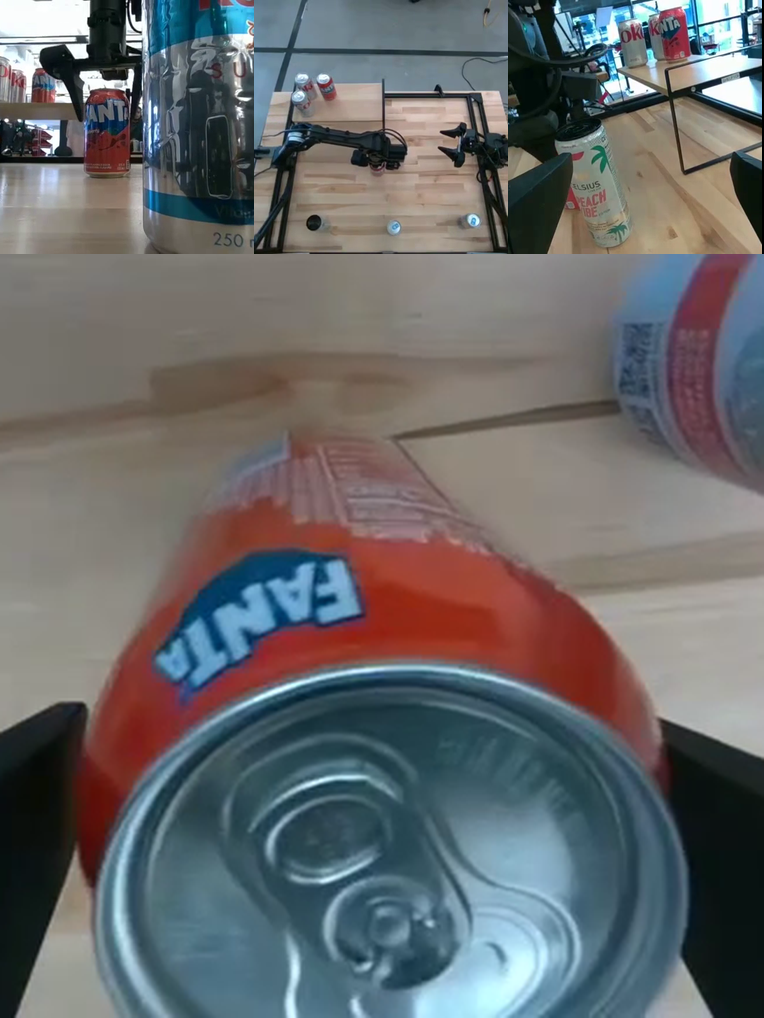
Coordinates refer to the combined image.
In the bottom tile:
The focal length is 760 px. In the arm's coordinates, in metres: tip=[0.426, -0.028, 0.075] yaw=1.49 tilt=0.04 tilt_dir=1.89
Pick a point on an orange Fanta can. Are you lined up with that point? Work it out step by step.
Orange Fanta can: at (340, 623)
Where the gripper would land: (349, 737)
Gap right in the image ≈ -0.004 m
Gap up in the image ≈ 0.030 m
Image right, in the arm's axes = (cos(yaw), sin(yaw)) = (cos(1.49), sin(1.49)) = (0.081, 0.997)
Image up, in the arm's axes = (-sin(yaw), cos(yaw)) = (-0.997, 0.081)
Move = gap right * image right + gap up * image up = -0.004 * (0.081, 0.997) + 0.030 * (-0.997, 0.081) = (-0.030, -0.002) m
Target = tip + move = (0.426, -0.028) + (-0.030, -0.002) = (0.396, -0.030) m
Length of the move = sqrt((-0.030)^2 + (-0.002)^2) = 0.030 m
Lined up (within 0.02 m)? 0.030 >= 0.02, so no
